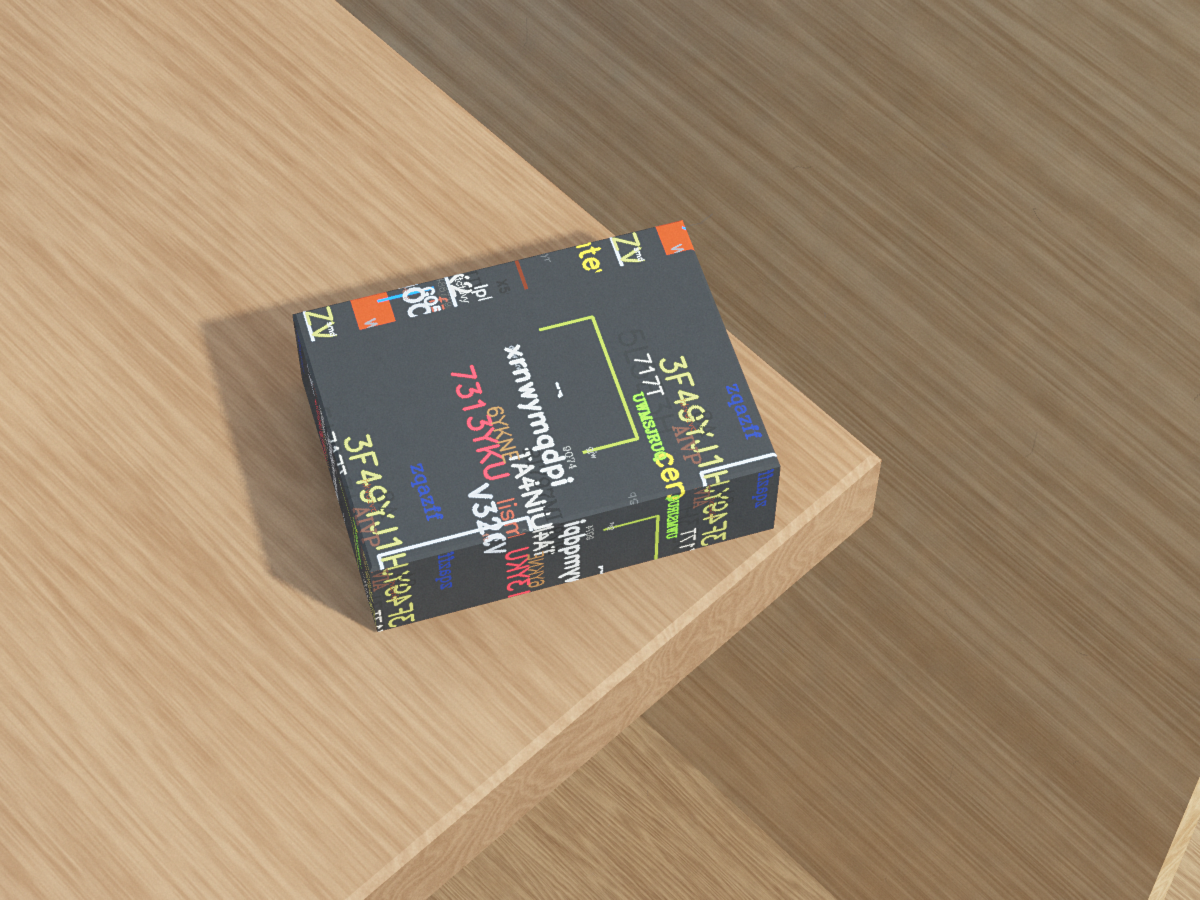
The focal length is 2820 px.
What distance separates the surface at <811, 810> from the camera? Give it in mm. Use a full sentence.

The surface at <811, 810> has a depth from the camera of 1552mm.

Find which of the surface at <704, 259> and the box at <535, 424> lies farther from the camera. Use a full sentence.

When the surface at <704, 259> and the box at <535, 424> are compared by camera distance, the farther is the surface at <704, 259>.

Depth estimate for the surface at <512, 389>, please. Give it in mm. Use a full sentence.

The camera sees the surface at <512, 389> at a depth of 641mm.

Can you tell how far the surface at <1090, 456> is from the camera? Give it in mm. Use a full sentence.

The depth at the surface at <1090, 456> is 1103mm.

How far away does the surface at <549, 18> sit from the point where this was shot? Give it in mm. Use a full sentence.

Along the camera's viewing axis, the surface at <549, 18> is 1222mm out.

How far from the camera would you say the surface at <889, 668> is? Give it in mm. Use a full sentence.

The camera's distance to the surface at <889, 668> comes out to 1363mm.

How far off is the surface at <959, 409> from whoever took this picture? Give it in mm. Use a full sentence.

From the viewpoint of this photo, the surface at <959, 409> is 1158mm away.

